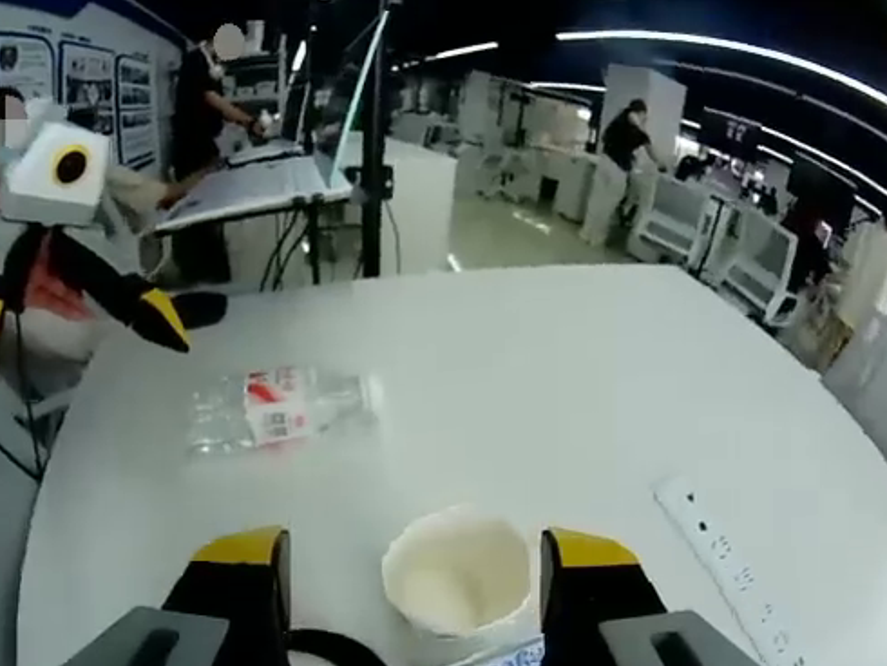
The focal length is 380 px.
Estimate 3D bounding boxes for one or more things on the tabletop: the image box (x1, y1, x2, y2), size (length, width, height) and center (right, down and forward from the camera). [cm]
1. clear plastic bottle: [188, 366, 382, 454], [17.6, 4.8, 5.5], [-13.8, 6.6, 28.8] cm

